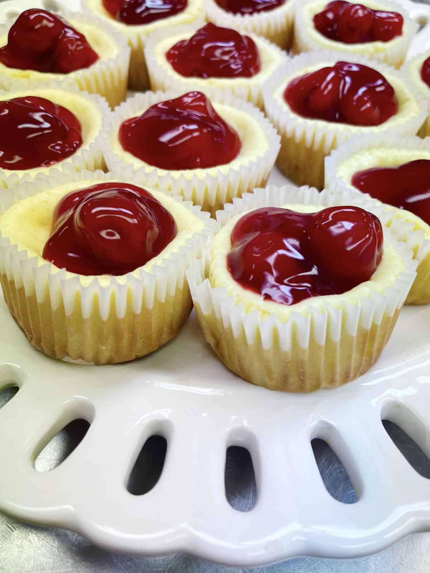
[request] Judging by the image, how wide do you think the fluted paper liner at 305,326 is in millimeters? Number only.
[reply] 62
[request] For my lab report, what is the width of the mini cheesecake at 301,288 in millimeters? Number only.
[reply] 68
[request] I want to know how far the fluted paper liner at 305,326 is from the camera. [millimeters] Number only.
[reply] 248
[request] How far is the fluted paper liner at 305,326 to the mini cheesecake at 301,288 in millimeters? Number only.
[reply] 13
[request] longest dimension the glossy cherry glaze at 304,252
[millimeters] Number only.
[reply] 47
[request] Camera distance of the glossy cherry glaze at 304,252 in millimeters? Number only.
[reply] 259
